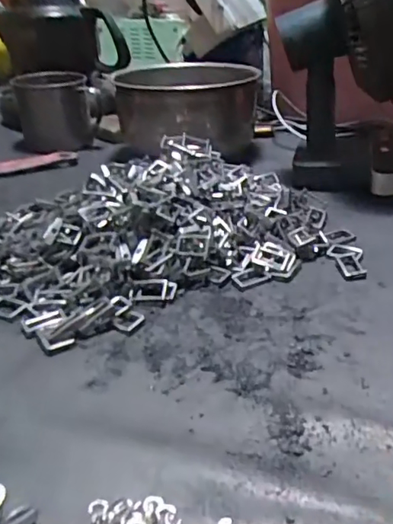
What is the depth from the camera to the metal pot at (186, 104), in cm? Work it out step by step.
Edge pixels: (115, 102), (256, 107)
True size across the line of sight ≈ 16.0 cm
Size in the image = √((256 − 115)² + (107 − 102)²) = 141 px
Focal length ≈ 540 px
Depth = focal length × true size ÷ size in the image = 540 × 16.0 ÷ 141 = 61.3 cm
